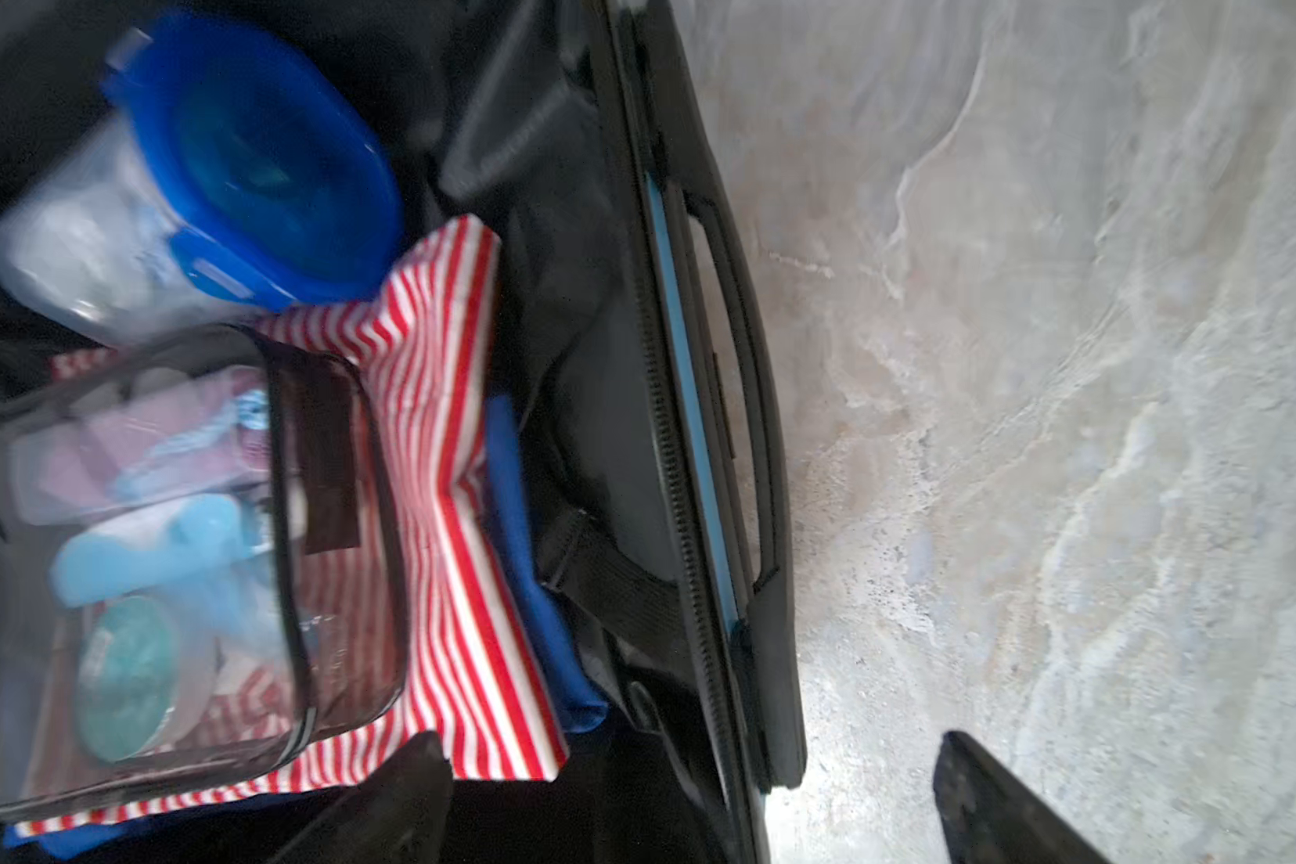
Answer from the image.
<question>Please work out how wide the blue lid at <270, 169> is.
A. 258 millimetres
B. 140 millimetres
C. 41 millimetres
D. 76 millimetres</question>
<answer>D</answer>
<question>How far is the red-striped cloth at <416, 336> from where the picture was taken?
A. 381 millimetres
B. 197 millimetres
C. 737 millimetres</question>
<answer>B</answer>
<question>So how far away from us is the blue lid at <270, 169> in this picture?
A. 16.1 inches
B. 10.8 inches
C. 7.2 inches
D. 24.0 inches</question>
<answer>C</answer>
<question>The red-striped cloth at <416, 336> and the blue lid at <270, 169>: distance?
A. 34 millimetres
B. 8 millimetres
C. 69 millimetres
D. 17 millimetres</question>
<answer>C</answer>
